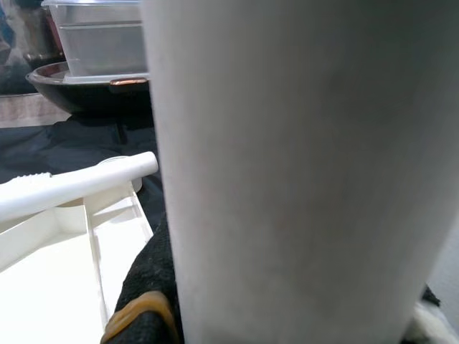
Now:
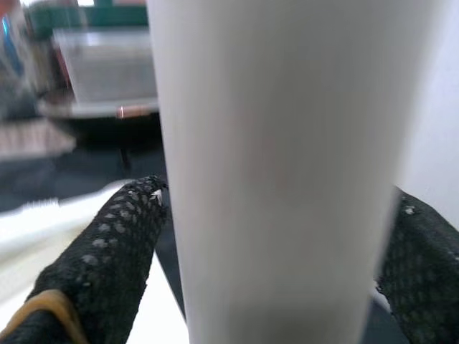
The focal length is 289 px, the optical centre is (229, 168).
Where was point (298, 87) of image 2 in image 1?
out of view
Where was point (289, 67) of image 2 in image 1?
out of view
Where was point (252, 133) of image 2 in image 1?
out of view
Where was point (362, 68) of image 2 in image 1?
out of view
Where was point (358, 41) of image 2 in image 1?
out of view
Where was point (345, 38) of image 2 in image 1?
out of view
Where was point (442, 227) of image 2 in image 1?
on the gripper
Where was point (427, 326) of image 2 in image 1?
out of view
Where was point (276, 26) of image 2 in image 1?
out of view
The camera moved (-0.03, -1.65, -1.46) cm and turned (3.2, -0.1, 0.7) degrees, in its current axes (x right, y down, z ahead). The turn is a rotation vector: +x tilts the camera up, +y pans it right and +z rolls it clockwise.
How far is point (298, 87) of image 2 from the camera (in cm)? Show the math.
Match in image 1: out of view, so can't triangulate
Estimated depth ≈ 4.0 cm
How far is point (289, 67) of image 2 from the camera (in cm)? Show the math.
Match in image 1: out of view, so can't triangulate
Estimated depth ≈ 3.8 cm
